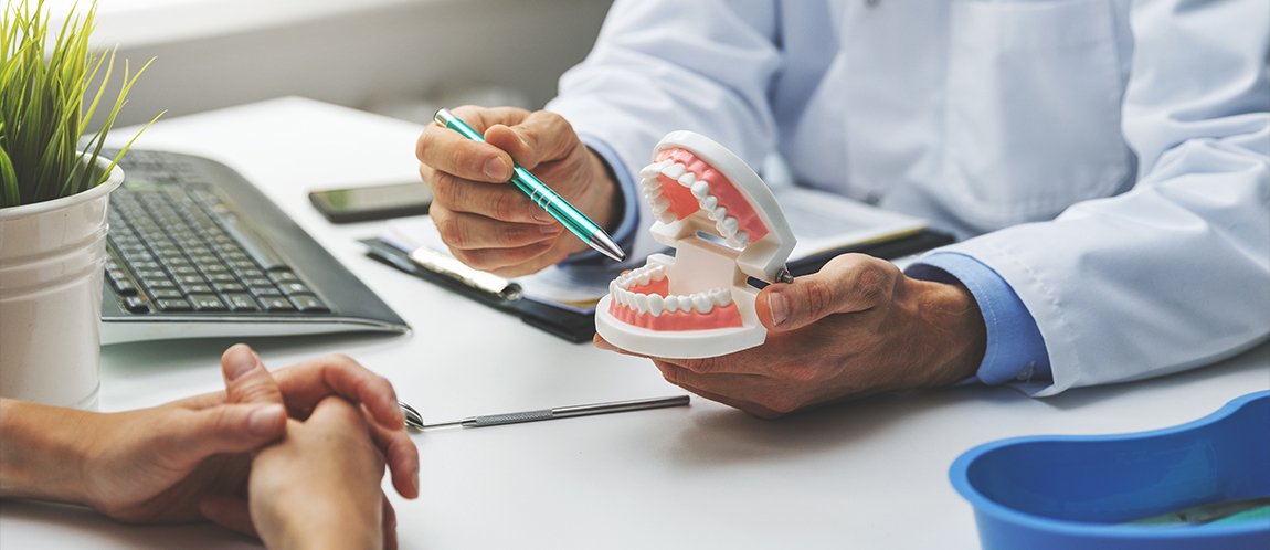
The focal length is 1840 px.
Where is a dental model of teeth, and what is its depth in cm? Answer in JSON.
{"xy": [702, 258], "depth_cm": 111.8}
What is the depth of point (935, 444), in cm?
114.4
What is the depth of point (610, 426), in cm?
116.8
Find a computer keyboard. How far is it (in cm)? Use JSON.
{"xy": [219, 262], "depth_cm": 135.5}
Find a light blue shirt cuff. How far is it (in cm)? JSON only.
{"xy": [998, 319], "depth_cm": 121.1}
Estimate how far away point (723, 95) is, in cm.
167.8
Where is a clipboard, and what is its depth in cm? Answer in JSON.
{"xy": [519, 306], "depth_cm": 136.2}
